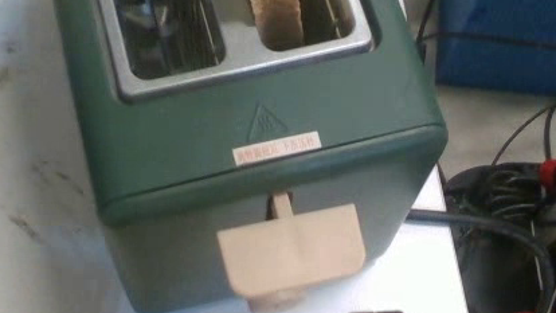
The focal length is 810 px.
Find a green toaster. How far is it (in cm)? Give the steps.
Position in the image: (258, 171)
Edges: (79, 121), (414, 49)
Size in the image = sqrt((414 - 79)**2 + (121 - 49)**2) = 343 px
True size ~ 12.2 cm
Distance from the camera = focal length * true size / size in the image = 810 * 12.2 / 343 = 28.8 cm
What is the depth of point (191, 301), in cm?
40.1
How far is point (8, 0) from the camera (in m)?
0.484
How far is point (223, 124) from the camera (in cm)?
28.0
